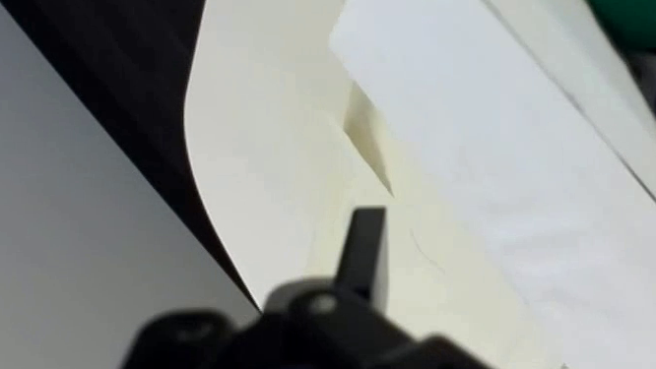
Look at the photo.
1. Say the depth of the open book near 438,278. I need it in centimetres. Reply in plain English.
It's about 36 centimeters away.
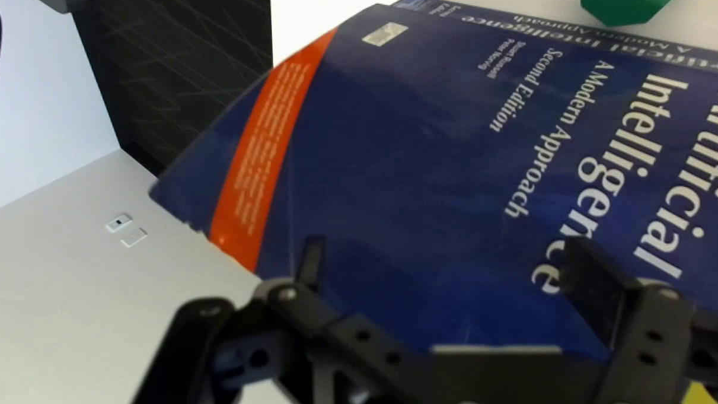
2. Say the depth of pixel 511,49. I need it in centimetres. Reply in plain English.
It's about 22 centimeters away.
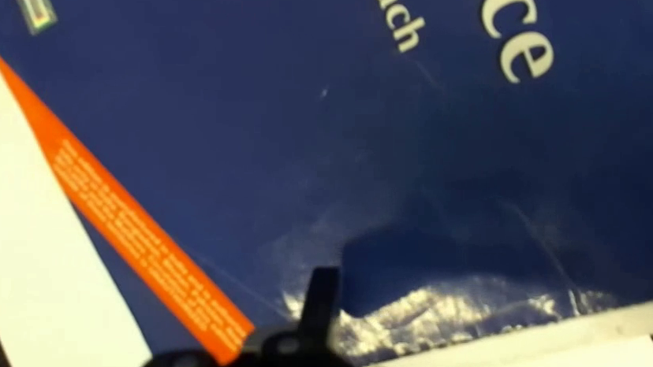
3. Say the depth of pixel 154,283. I need it in centimetres. Reply in plain English.
It's about 20 centimeters away.
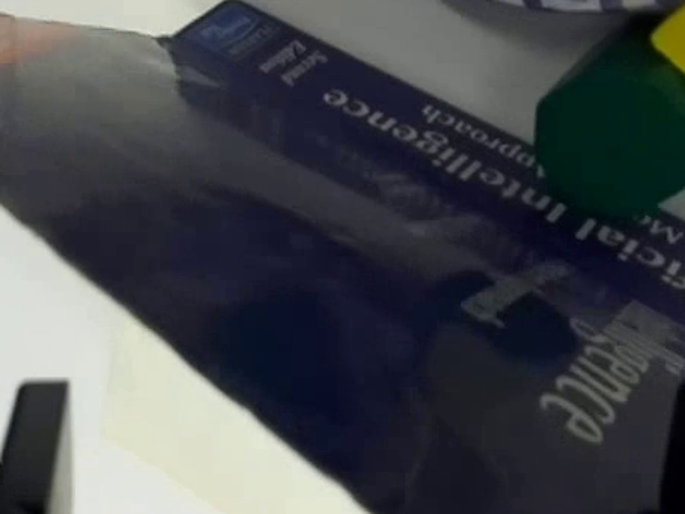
4. Say the depth of pixel 18,437. I need it in centimetres. Reply in plain English.
It's about 13 centimeters away.
